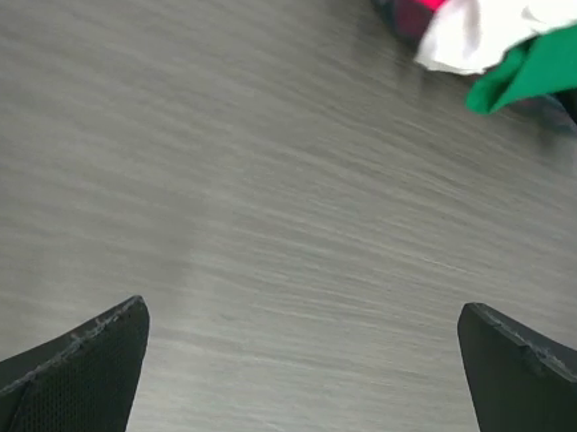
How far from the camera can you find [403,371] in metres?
0.413

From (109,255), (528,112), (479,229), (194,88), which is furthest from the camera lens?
(528,112)

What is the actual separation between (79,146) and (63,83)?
0.040 metres

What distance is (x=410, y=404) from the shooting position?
1.353 feet

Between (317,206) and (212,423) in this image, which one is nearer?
(212,423)

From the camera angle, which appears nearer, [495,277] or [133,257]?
[133,257]

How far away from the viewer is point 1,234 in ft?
1.013

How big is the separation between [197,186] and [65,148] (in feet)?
0.275

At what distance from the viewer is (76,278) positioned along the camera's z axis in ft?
1.056

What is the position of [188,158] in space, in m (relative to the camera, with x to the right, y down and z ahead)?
(-0.067, -0.038, 0.361)

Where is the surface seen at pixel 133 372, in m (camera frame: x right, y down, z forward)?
(-0.041, 0.041, 0.138)

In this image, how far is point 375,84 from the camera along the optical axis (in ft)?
1.428

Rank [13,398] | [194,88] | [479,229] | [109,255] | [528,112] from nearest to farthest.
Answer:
[13,398] → [109,255] → [194,88] → [479,229] → [528,112]

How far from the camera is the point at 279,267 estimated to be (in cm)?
37.9

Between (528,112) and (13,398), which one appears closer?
(13,398)

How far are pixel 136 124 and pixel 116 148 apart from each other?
0.069 feet

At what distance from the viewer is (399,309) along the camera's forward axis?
419 millimetres

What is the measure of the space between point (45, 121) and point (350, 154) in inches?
8.50

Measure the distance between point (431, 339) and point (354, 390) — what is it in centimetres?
8.4

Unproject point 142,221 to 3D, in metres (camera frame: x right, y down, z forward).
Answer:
(-0.094, 0.004, 0.343)

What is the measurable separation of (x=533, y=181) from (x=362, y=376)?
0.267 meters

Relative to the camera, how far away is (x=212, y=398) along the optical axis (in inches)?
13.66

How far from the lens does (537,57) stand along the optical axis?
1.222ft
